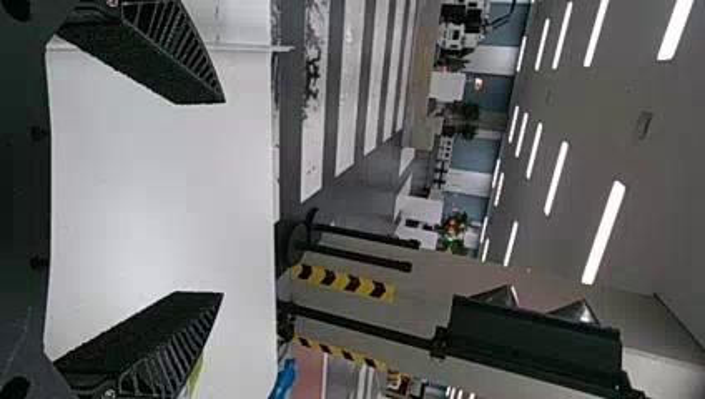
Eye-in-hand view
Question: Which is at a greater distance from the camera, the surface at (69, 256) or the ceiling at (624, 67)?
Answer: the ceiling at (624, 67)

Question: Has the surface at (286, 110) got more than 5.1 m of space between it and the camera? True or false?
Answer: false

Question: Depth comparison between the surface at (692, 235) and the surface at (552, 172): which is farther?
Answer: the surface at (552, 172)

